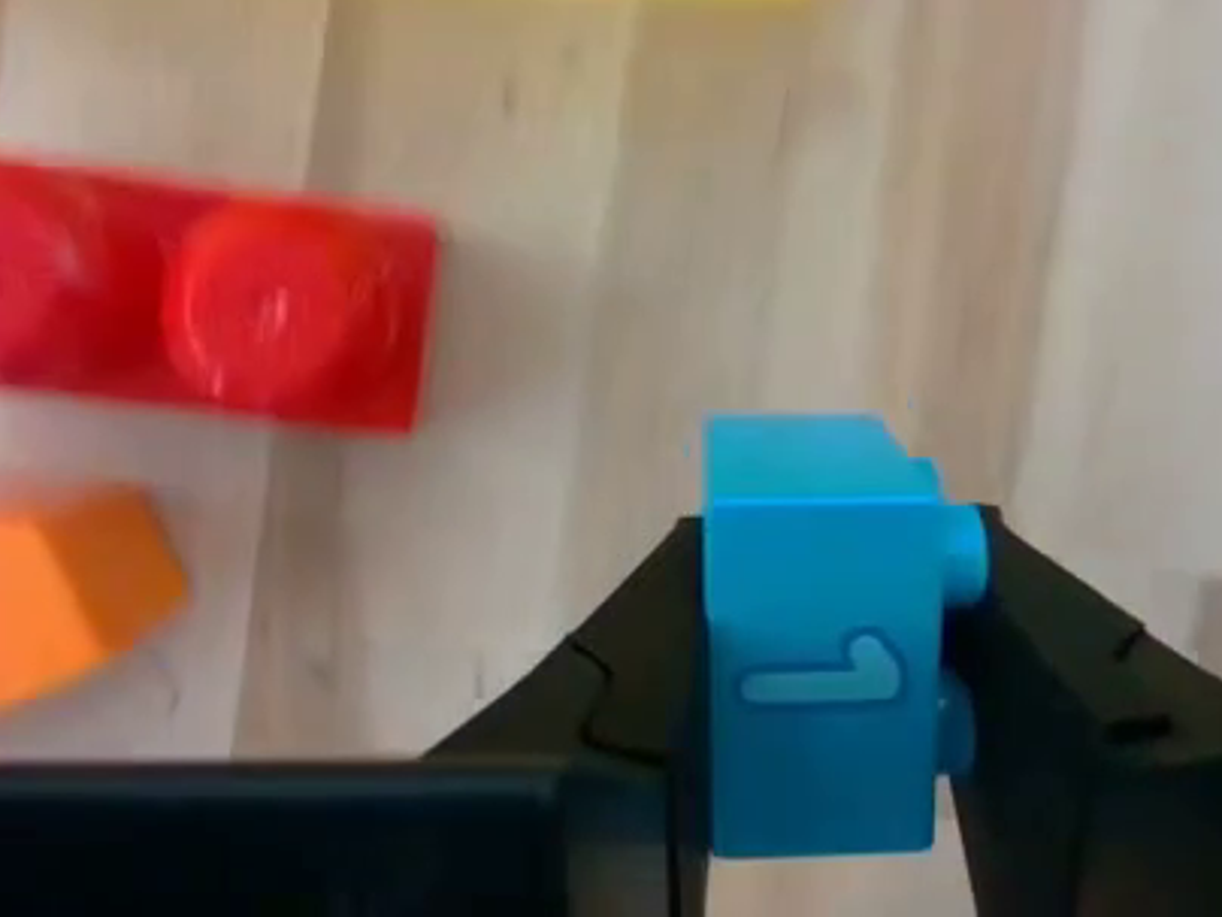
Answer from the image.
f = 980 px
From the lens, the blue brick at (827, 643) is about 0.08 meters away.
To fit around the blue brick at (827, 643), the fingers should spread 0.02 meters.
